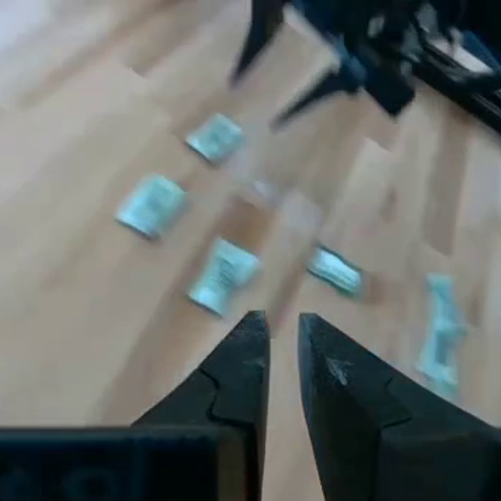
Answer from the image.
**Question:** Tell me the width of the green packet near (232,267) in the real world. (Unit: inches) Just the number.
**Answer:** 1.2

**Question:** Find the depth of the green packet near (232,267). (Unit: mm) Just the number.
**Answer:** 357

